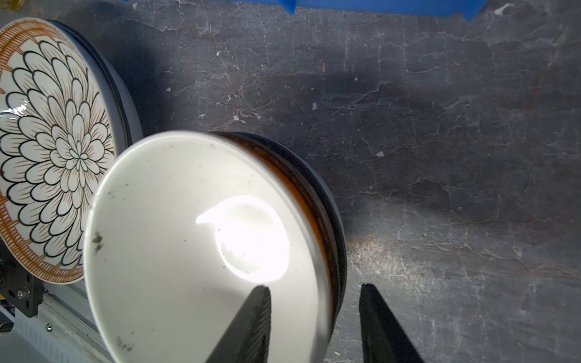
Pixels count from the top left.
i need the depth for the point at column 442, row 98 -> 137 mm
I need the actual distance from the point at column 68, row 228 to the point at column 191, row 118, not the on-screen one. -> 172 mm
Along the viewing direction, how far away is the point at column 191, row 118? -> 219 mm
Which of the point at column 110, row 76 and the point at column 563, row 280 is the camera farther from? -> the point at column 110, row 76
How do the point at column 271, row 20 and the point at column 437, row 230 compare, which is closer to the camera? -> the point at column 437, row 230
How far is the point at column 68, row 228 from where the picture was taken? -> 279 mm
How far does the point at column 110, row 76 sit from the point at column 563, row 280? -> 307 mm
